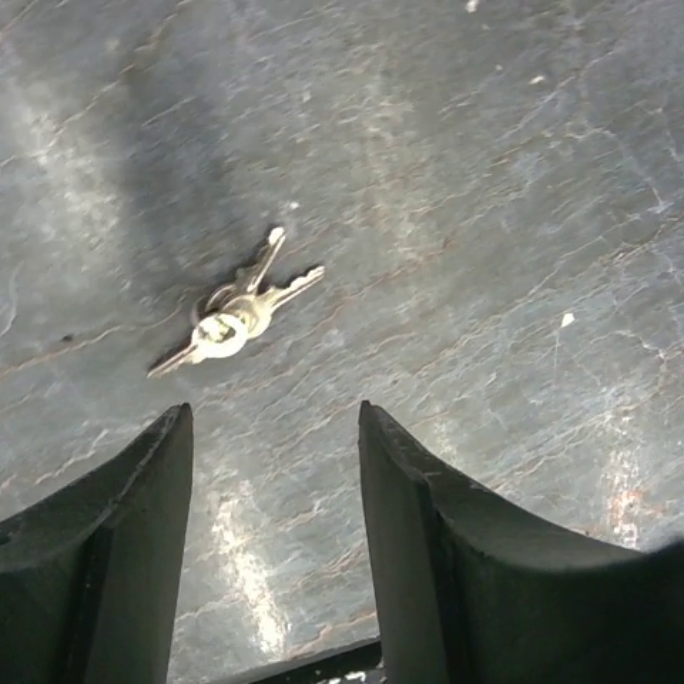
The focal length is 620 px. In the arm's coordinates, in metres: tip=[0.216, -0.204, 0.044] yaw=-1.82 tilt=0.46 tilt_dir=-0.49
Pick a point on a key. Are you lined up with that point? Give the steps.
Key: at (218, 335)
Spot straight below the gripper: (262, 353)
Gap right in the image ≈ -0.013 m
Gap up in the image ≈ 0.007 m
Image right, in the arm's axes = (cos(yaw), sin(yaw)) = (cos(-1.82), sin(-1.82)) = (-0.247, -0.969)
Image up, in the arm's axes = (-sin(yaw), cos(yaw)) = (0.969, -0.247)
Move = gap right · image right + gap up · image up = -0.013 · (-0.247, -0.969) + 0.007 · (0.969, -0.247) = (0.010, 0.011) m
New position = tip + move = (0.216, -0.204) + (0.010, 0.011) = (0.226, -0.193) m
Distance to move = √(0.010² + 0.011²) = 0.015 m
Lined up (within 0.02 m)? 0.015 < 0.02, so yes
